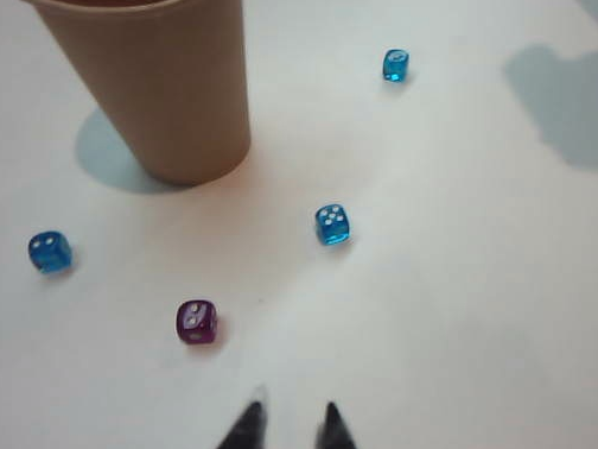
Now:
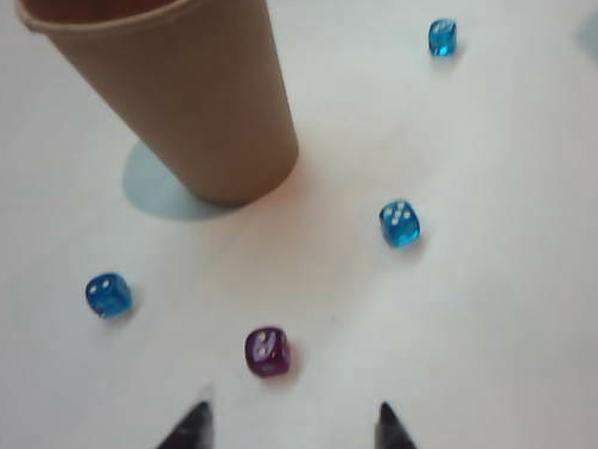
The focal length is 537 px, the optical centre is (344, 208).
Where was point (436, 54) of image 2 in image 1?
[388, 78]
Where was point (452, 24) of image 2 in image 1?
[405, 55]
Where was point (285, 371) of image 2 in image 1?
[211, 340]
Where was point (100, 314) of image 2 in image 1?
[39, 268]
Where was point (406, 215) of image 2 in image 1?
[339, 218]
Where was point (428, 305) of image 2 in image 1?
[346, 299]
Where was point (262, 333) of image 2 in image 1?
[195, 304]
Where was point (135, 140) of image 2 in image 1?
[95, 108]
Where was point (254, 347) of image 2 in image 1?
[185, 316]
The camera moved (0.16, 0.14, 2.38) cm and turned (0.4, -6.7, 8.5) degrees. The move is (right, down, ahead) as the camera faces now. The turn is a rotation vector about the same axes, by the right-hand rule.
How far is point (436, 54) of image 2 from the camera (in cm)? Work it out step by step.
Same point in image 1: (388, 78)
Lens distortion: small
With the camera's turn undone = (388, 78) rotated by (-0.4, 6.7, -8.5) degrees = (432, 70)
Parallax in y = 70 - 54 = 16 px
Pixels from centre = 70 - 208 = -138 px
Depth = (focal length · move down - pixels from centre · move ahead) / parallax = (537 · 0.14 - (-138) · 2.38) / 16 = (75.18 - (-328.44)) / 16 = 403.62 / 16 = 25.2 cm
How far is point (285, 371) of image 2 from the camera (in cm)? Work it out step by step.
Same point in image 1: (211, 340)
Lens distortion: small
With the camera's turn undone = (211, 340) rotated by (-0.4, 6.7, -8.5) degrees = (296, 355)
Parallax in y = 355 - 371 = -16 px
Pixels from centre = 355 - 208 = 147 px
Depth = (focal length · move down - pixels from centre · move ahead) / parallax = (537 · 0.14 - 147 · 2.38) / (-16) = (75.18 - 349.86) / (-16) = -274.68 / (-16) = 17.2 cm
